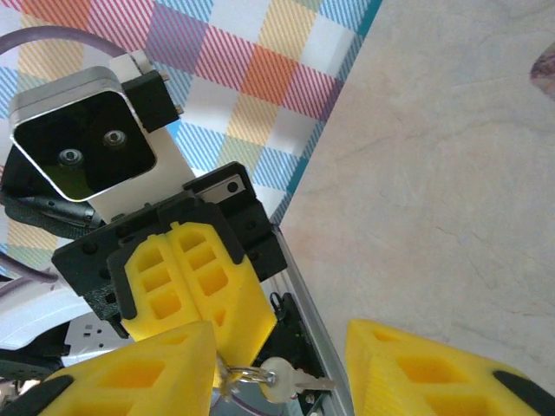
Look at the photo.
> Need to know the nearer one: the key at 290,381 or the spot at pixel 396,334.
spot at pixel 396,334
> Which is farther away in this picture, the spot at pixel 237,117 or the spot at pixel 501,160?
spot at pixel 237,117
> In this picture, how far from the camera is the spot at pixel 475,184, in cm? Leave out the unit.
33.6
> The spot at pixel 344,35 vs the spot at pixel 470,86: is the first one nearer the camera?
No
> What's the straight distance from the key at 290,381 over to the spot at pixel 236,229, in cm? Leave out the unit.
9.0
